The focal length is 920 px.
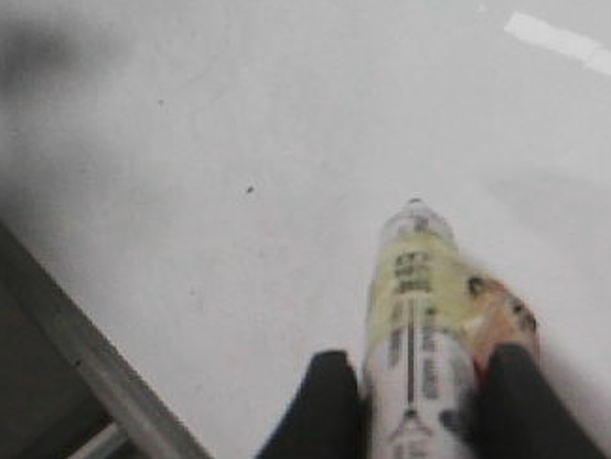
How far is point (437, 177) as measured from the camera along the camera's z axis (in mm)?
244

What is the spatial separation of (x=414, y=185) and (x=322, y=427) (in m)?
0.162

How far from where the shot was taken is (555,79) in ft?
0.703

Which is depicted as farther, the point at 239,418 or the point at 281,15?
the point at 239,418

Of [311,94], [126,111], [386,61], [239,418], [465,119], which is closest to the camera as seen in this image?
[465,119]

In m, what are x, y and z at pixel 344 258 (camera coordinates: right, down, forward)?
(0.012, 0.009, 0.272)

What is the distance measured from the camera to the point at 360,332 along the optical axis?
26.9 centimetres

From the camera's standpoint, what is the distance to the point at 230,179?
0.313 metres

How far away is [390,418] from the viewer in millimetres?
98

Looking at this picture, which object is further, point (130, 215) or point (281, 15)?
point (130, 215)

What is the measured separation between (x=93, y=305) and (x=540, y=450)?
1.034 ft

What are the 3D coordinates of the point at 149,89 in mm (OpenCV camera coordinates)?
(-57, -52, 347)

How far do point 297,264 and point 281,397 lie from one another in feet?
0.140

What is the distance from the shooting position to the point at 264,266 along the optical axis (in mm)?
301

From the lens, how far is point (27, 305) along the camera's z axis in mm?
413

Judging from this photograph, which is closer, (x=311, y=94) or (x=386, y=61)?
(x=386, y=61)

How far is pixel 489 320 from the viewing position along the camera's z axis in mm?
199

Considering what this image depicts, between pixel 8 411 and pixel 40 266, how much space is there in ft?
3.137

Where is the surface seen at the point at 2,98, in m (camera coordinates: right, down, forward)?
(-0.134, -0.059, 0.433)

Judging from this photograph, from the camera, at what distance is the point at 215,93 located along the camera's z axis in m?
0.317

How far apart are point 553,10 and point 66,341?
0.831ft

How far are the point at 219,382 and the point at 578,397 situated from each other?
5.60 inches

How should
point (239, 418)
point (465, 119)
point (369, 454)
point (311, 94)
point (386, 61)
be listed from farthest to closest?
point (239, 418) → point (311, 94) → point (386, 61) → point (465, 119) → point (369, 454)
